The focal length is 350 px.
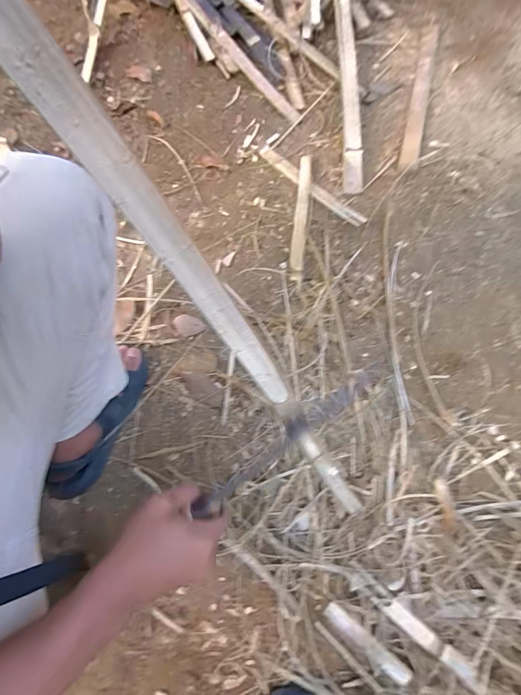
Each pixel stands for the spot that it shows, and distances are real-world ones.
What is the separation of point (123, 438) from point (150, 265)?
0.36m

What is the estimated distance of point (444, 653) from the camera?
495 mm

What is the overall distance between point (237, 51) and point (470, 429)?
1096 mm

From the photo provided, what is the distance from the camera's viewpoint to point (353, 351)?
678 mm

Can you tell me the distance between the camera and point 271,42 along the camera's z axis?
0.94 m

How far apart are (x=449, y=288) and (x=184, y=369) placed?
22.23 inches

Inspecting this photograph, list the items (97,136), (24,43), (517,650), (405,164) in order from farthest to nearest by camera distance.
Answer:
(405,164) → (517,650) → (97,136) → (24,43)

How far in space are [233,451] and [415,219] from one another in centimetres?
63.2

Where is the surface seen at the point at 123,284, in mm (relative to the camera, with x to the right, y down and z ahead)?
(-288, -133, 729)

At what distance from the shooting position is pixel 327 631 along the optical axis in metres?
0.54

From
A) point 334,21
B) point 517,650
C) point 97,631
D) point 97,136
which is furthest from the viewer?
point 334,21

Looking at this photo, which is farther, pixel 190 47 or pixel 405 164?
pixel 190 47

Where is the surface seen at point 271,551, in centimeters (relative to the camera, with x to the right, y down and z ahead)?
(1.8, 33.3, 56.4)

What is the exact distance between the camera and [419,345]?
0.67 m

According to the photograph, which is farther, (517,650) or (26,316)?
(517,650)

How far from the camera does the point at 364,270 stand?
733 mm

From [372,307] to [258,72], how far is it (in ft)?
2.37

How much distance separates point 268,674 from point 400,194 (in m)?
0.95

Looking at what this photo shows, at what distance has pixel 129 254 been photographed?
761mm

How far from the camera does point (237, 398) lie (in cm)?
65.1

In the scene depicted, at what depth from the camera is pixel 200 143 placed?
0.86 meters

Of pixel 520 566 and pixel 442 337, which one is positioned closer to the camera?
pixel 520 566

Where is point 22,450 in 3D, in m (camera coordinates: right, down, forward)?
(-0.255, 0.110, 0.371)
